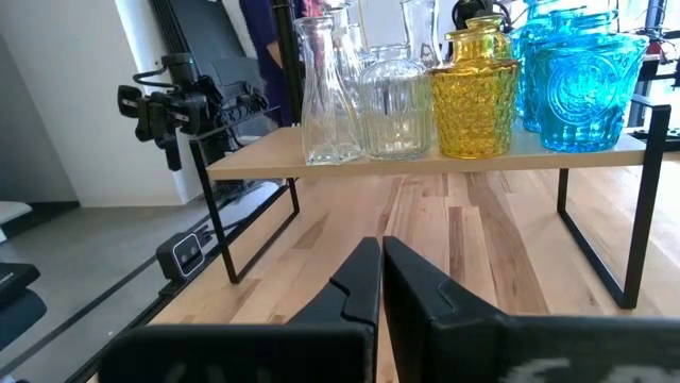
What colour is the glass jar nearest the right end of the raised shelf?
It is bright blue.
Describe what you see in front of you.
My black gripper points at a wooden tabletop where a low wooden shelf with black metal legs holds clear, yellow and blue glass vessels, with some black equipment off to the left.
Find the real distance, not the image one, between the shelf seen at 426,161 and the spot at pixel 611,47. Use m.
approx. 0.154 metres
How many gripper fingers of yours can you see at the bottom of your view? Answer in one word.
Two
